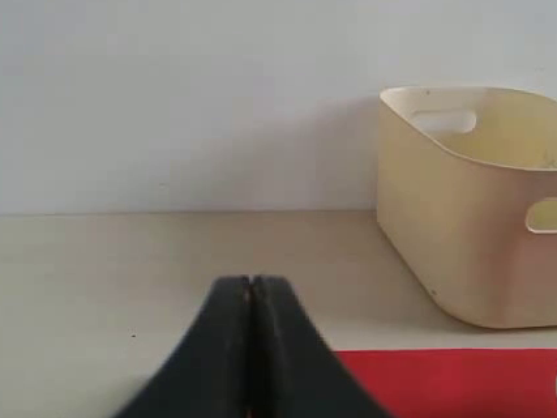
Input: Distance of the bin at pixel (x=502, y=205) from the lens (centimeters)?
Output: 47.1
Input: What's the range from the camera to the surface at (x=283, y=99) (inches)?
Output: 25.6
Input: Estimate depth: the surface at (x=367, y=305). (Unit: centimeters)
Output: 55.2
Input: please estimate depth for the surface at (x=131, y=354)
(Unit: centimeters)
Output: 47.7
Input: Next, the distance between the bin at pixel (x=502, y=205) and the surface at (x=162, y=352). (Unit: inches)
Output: 10.6
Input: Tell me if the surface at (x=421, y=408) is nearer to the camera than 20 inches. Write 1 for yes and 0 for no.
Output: 1
